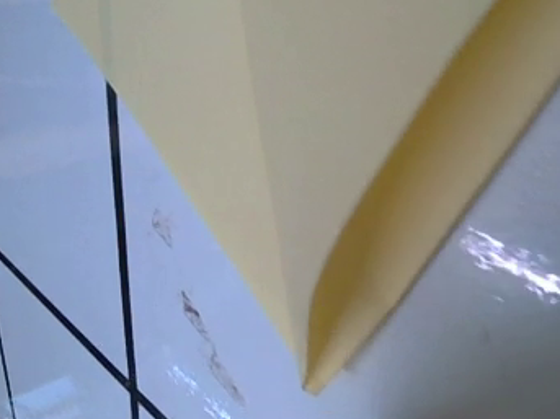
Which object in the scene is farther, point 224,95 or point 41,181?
point 41,181

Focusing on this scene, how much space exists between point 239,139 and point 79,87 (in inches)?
2.10

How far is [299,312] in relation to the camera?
9.8 centimetres

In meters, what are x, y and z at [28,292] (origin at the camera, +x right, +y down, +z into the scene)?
(-0.075, 0.026, 0.203)

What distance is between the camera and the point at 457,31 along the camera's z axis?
0.066 metres

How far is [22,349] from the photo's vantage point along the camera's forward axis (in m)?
0.226

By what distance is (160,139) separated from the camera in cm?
11.8

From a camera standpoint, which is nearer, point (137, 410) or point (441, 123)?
point (441, 123)

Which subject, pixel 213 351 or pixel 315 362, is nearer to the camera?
pixel 315 362

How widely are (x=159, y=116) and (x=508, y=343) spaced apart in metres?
0.073

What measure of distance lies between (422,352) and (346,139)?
0.029 meters

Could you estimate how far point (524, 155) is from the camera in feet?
0.205

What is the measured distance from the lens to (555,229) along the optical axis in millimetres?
62

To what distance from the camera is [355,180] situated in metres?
0.082

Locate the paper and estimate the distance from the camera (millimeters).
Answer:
(328,77), 82 millimeters

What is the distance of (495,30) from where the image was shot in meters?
0.062

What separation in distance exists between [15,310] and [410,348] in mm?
173

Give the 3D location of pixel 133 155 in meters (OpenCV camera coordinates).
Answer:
(-0.027, -0.010, 0.128)
